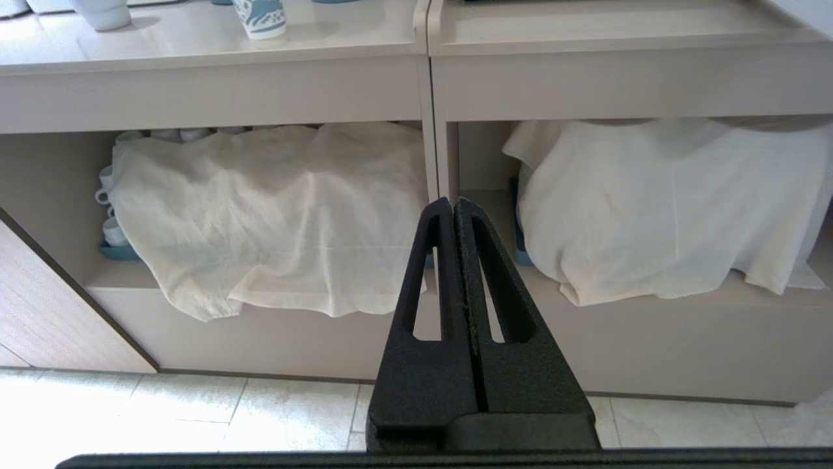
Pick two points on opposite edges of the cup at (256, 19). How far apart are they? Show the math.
True size ≈ 5.5 cm
Opposite edges: (240, 19), (285, 19)
Apparent size = 285 − 240 = 45 px
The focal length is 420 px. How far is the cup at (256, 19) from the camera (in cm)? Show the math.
Depth = focal length × true size ÷ apparent size = 420 × 5.5 ÷ 45 = 51.3 cm
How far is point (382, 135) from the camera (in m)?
0.872
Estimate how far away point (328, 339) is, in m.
0.995
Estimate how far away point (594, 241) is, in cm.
78.6
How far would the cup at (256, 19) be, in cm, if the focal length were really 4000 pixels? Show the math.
Depth = focal length × true size ÷ apparent size = 4000 × 5.5 ÷ 45 = 488.9 cm
